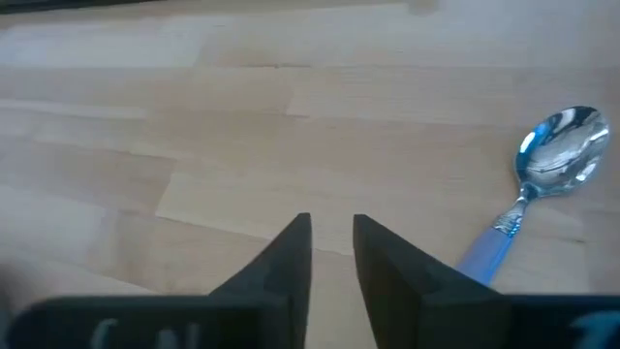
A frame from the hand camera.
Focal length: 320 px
So how far away from us is the point at (35, 67) in this picture? In mm, please. Roughly is fine.
372
What's the spatial distance between the point at (567, 159) and the spoon seen at (542, 190)? In mm, please. Roughly is fine.
18
Not the pixel distance, the real one: how far is the point at (386, 176) from the point at (35, 67)? In mm, please. Roughly is fine.
436
Can you tell how far the spoon seen at (542, 190) is from the camera? In mm, please. Roughly is fine.
160
What's the depth of the point at (449, 225) in this frame? In mm, please. Roughly is fine.
172
Need the camera-distance difference: the point at (567, 159) minus the point at (529, 313). In mm, please. Roughly is fine.
120
What's the z-distance of the point at (607, 88) from the camera? In mm, please. Roughly is fine.
182
